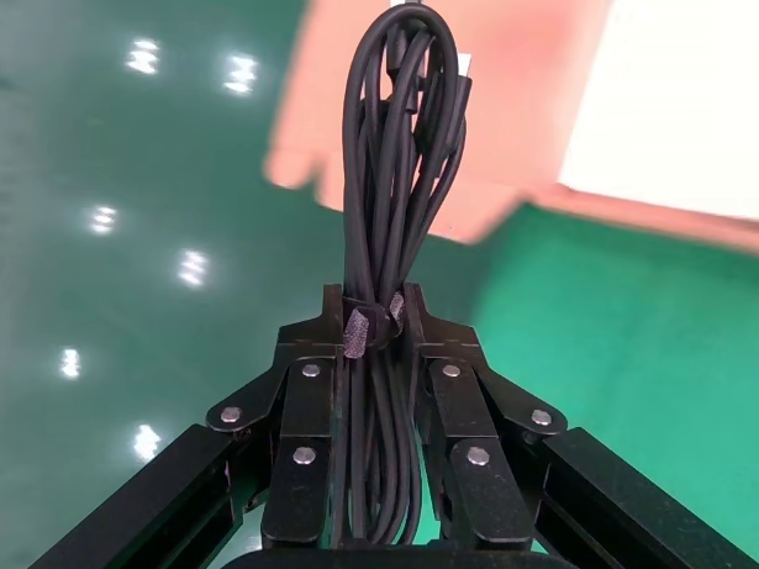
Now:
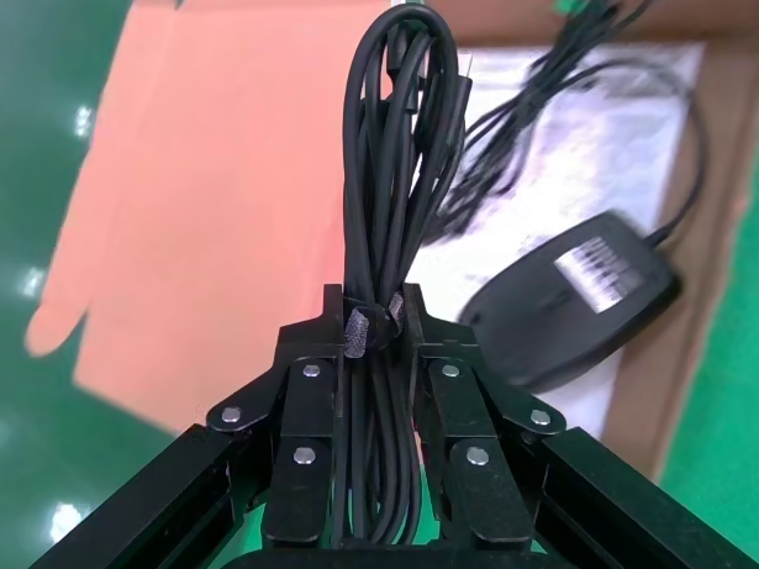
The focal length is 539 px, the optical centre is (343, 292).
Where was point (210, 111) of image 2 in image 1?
out of view
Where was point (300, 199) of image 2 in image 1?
[534, 25]
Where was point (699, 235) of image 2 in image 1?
out of view
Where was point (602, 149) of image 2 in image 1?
out of view
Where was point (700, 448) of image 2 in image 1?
out of view
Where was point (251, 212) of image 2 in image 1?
[481, 44]
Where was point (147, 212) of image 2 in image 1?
hidden
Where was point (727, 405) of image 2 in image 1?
out of view
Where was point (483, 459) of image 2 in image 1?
on the gripper
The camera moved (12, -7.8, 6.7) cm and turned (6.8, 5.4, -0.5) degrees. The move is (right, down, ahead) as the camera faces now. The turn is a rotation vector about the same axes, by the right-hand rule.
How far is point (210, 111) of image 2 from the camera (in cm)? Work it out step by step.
In image 1: out of view, so can't triangulate
Depth by eye ≈ 36.9 cm
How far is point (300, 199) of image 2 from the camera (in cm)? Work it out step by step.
In image 1: (534, 25)
Lens distortion: small
Without the rotation = (534, 25) rotated by (-6.8, -5.4, 0.5) degrees = (473, 108)
Parallax in x = 473 - 300 = 173 px
Pixels from centre = 473 - 343 = 130 px
Depth = (focal length × move right - pixels from centre × move ahead) / parallax = (539 × 12 - 130 × 6.7) / 173 = (6468 - 871) / 173 = 5597 / 173 = 32.4 cm
